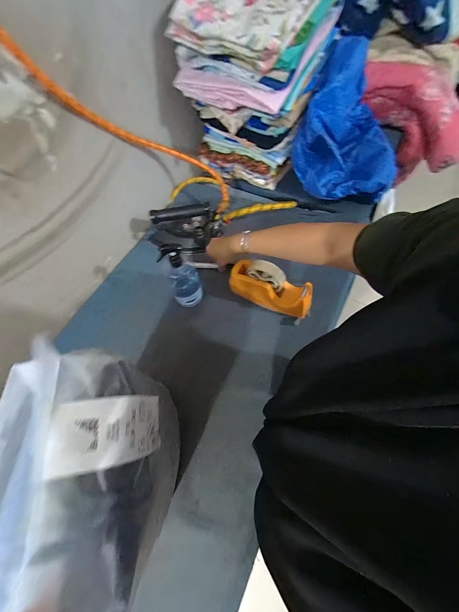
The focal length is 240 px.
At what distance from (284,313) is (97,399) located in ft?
1.45

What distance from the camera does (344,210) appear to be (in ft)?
2.50

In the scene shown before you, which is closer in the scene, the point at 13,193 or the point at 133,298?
the point at 13,193

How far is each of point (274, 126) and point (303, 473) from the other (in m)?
0.74

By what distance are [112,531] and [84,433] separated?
7.9cm

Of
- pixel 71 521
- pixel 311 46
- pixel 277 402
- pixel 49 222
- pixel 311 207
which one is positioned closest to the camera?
pixel 71 521

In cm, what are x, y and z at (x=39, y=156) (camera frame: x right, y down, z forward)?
(-33.2, -26.1, 42.6)

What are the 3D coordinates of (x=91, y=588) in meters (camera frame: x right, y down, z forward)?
(-0.102, 0.210, 0.181)

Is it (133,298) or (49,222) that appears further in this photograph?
(133,298)

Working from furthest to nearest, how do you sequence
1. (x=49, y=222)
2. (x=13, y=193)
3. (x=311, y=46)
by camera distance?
(x=311, y=46) → (x=49, y=222) → (x=13, y=193)

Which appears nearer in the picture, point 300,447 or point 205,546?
point 300,447

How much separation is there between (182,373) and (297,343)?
273 millimetres

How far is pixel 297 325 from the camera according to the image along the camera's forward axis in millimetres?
575

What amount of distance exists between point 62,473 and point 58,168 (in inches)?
20.34

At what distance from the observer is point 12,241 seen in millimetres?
435

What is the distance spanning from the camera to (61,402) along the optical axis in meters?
0.21

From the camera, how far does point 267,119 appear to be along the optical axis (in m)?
0.61

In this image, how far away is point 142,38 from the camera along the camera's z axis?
1.625 ft

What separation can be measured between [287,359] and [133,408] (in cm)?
38.5

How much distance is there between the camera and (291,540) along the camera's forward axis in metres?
0.20

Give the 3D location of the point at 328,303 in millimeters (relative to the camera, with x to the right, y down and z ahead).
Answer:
(237, -7, 582)

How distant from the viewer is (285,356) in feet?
1.82

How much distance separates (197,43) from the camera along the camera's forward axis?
0.50 metres
